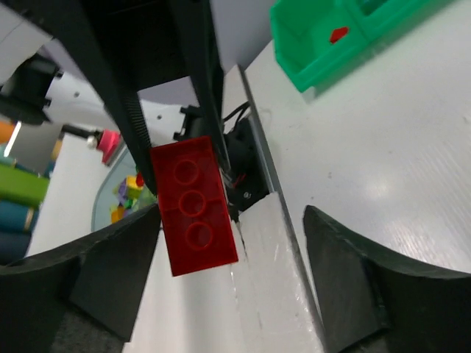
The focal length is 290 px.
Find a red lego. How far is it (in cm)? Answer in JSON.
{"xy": [192, 196], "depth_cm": 13.5}
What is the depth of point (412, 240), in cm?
29.3
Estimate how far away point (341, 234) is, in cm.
10.0
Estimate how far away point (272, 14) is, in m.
0.506
